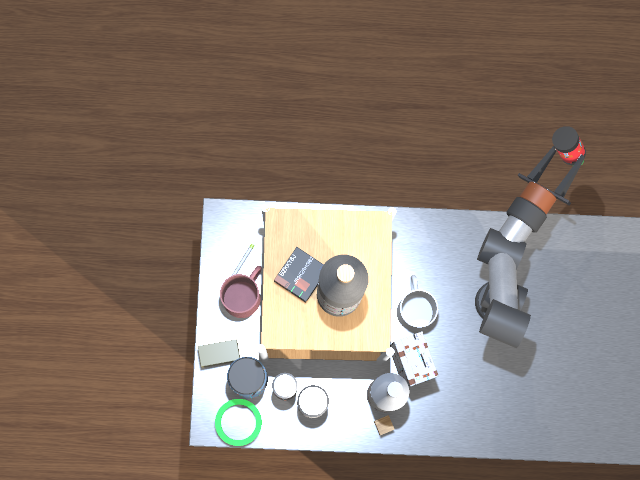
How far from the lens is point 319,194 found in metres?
3.559

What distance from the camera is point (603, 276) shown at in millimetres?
2740

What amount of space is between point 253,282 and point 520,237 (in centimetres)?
56.7

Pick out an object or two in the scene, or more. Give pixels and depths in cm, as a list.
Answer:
- can (312, 401): 256.2 cm

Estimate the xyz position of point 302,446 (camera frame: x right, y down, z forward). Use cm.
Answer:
(-3.8, 44.4, 266.7)

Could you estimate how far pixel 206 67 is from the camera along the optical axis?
3612mm

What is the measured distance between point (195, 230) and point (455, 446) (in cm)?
117.6

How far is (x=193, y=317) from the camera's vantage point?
349.5 cm

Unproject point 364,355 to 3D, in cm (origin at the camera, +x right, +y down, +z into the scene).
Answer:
(9.6, 25.0, 268.6)

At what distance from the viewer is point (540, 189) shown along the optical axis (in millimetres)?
2502

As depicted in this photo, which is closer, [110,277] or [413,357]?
[413,357]

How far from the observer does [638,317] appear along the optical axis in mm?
2727

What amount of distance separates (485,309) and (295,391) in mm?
459

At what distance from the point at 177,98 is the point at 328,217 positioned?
1274mm

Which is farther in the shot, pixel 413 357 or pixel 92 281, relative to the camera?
pixel 92 281

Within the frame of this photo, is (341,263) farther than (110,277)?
No

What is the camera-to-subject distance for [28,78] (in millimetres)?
3596

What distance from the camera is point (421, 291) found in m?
2.645
